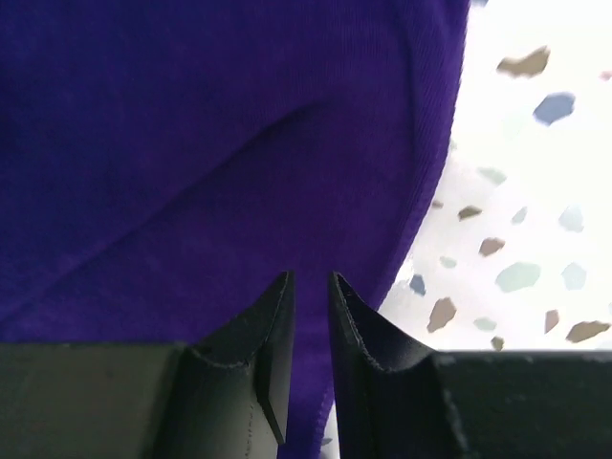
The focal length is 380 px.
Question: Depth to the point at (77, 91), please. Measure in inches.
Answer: 6

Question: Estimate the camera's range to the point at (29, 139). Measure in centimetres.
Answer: 16

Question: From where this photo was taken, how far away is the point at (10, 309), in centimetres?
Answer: 19

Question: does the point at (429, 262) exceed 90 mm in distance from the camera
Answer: yes

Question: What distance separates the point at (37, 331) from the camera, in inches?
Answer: 8

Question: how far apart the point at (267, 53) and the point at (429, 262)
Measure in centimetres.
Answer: 12

